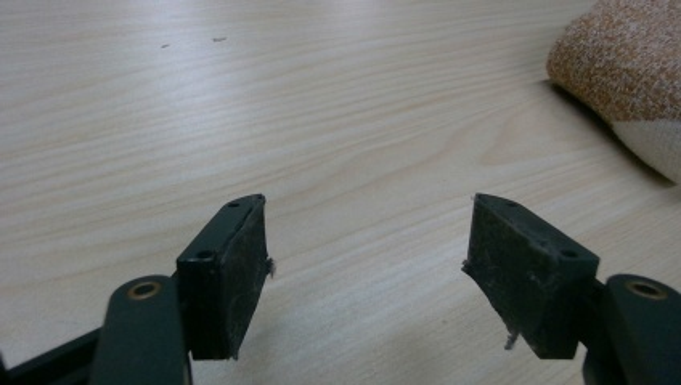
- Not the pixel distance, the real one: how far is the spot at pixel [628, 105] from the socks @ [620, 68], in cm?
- ~2.2 cm.
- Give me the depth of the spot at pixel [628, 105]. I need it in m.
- ~0.191 m.
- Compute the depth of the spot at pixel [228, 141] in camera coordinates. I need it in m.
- ~0.171 m.
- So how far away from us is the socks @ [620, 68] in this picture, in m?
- ~0.194 m.
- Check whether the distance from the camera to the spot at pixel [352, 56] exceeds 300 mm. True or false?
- False.
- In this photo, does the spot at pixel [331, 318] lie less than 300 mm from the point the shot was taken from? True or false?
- True.
